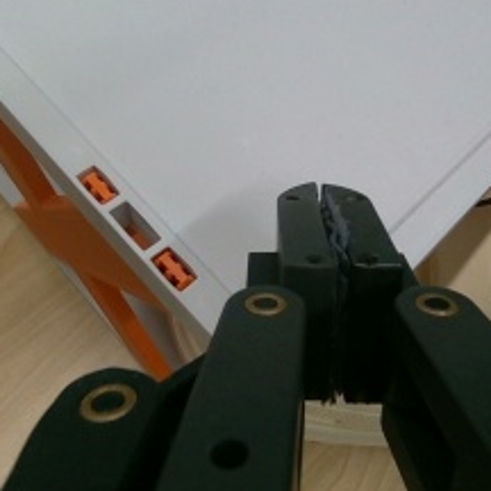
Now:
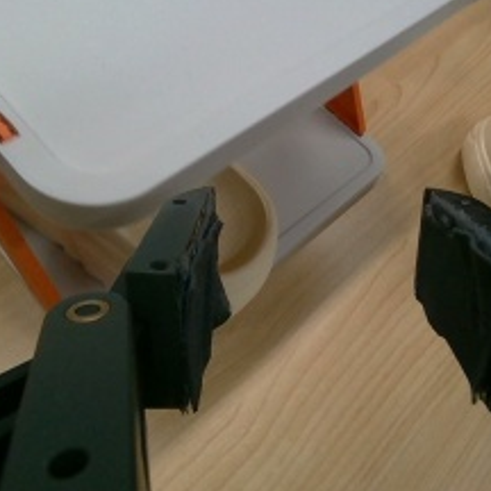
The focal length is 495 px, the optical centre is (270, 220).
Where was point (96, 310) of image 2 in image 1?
on the gripper
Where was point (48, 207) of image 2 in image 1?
hidden
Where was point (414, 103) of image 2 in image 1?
hidden
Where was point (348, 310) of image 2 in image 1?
hidden
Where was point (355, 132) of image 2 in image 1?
hidden
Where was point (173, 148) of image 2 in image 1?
hidden
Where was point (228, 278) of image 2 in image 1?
hidden
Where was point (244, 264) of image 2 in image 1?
hidden
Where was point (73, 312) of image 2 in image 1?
on the gripper
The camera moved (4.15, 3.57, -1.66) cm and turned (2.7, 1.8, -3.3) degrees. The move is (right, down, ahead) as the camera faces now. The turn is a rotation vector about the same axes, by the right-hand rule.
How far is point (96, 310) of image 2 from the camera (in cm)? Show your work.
Match in image 1: it moves with the camera, so can't triangulate
Depth ≈ 7.2 cm
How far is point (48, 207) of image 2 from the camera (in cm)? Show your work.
Match in image 1: hidden, so can't triangulate
Depth ≈ 11.5 cm
